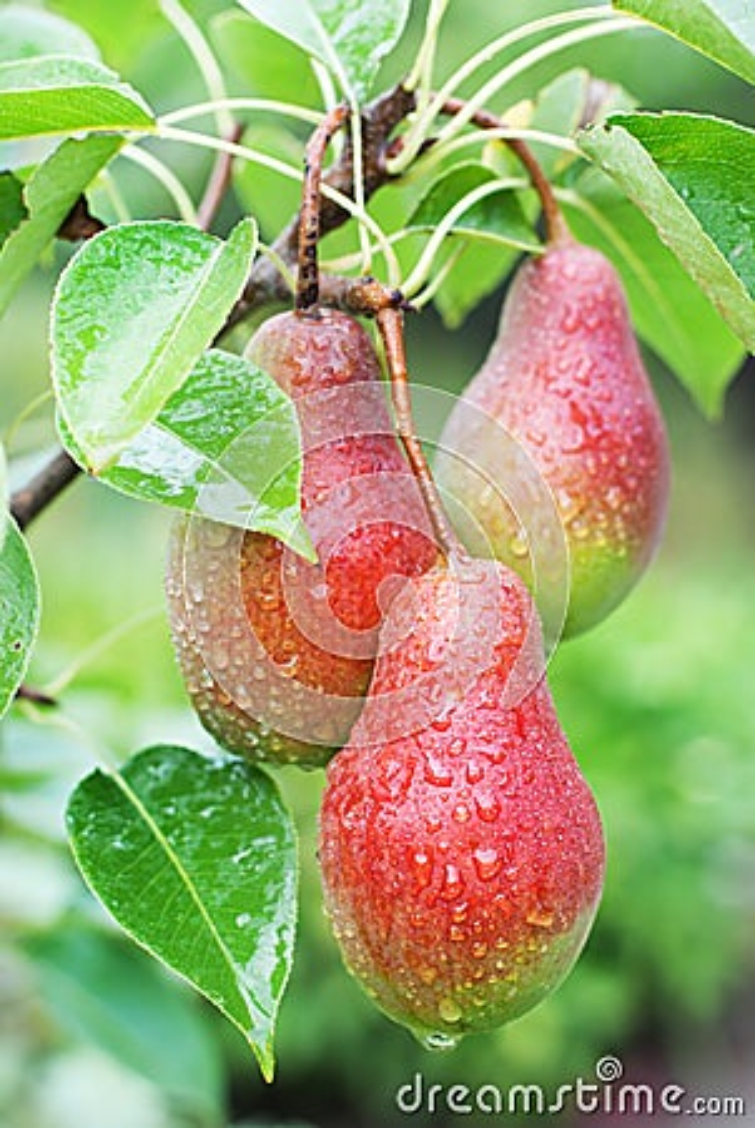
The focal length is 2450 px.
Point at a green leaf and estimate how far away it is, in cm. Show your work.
Pixel: (196, 876)
Opposite edges: (131, 760), (272, 1074)
Apparent size = √((272 - 131)² + (1074 - 760)²) = 344 px
True size ≈ 7.1 cm
Distance = focal length × true size / apparent size = 2450 × 7.1 / 344 = 50.6 cm
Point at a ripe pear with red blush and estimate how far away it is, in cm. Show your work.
Pixel: (460, 815)
Opposite edges: (455, 1041), (465, 560)
Apparent size = √((465 - 455)² + (1041 - 560)²) = 481 px
True size ≈ 9.1 cm
Distance = focal length × true size / apparent size = 2450 × 9.1 / 481 = 46.4 cm
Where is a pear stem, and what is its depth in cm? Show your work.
Pixel: (410, 432)
Opposite edges: (382, 309), (447, 555)
Apparent size = √((447 - 382)² + (555 - 309)²) = 254 px
True size ≈ 4.9 cm
Distance = focal length × true size / apparent size = 2450 × 4.9 / 254 = 47.3 cm
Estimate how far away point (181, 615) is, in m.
0.496
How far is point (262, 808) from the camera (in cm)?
52.2
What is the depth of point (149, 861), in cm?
51.4
